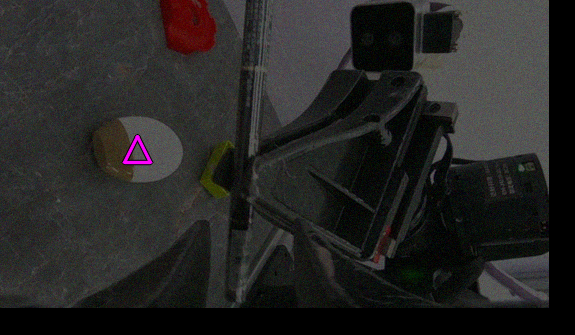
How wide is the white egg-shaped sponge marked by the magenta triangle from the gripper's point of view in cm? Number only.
6.1

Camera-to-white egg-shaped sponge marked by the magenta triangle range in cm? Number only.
33.2

